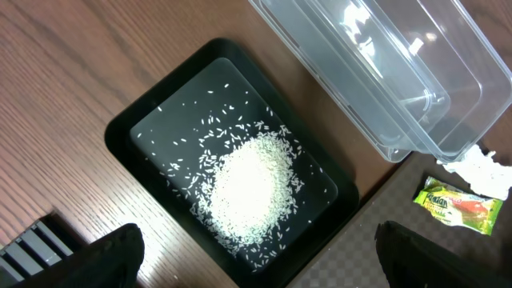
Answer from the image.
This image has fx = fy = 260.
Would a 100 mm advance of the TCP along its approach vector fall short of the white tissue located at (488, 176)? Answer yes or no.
Yes.
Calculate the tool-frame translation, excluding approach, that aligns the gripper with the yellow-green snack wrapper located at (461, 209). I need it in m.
You'd move 0.300 m right and 0.179 m down.
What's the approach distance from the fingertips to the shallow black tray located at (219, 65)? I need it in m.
0.276 m or so.
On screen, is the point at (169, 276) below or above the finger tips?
The point at (169, 276) appears below the finger tips in the image.
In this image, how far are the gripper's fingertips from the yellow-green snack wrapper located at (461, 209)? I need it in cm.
Estimated at 41.7 cm.
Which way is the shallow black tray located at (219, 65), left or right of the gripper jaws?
That's left.
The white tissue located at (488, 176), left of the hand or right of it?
Right for the white tissue located at (488, 176).
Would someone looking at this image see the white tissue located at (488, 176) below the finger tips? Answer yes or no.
No.
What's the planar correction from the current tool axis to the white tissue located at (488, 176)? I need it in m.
It's 0.343 m right and 0.138 m down.
